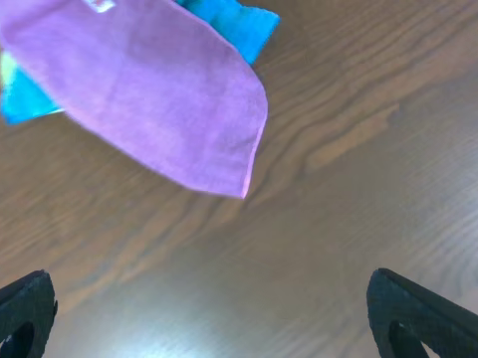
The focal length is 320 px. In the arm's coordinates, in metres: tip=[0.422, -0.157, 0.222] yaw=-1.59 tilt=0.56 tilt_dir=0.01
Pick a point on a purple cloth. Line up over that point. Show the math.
Purple cloth: at (149, 80)
Where the gripper would land: (209, 242)
Error right in the picture ≈ -0.057 m
Error up in the picture ≈ 0.151 m
Picture right, in the arm's axes = (cos(yaw), sin(yaw)) = (cos(-1.59), sin(-1.59)) = (-0.019, -1.000)
Picture up, in the arm's axes = (-sin(yaw), cos(yaw)) = (1.000, -0.019)
Move = error right × picture right + error up × picture up = -0.057 × (-0.019, -1.000) + 0.151 × (1.000, -0.019) = (0.152, 0.054) m
Target = tip + move = (0.422, -0.157) + (0.152, 0.054) = (0.574, -0.103) m
Distance to move = √(0.152² + 0.054²) = 0.161 m
Lined up before moving (within 0.02 m)? 0.161 ≥ 0.02, so no
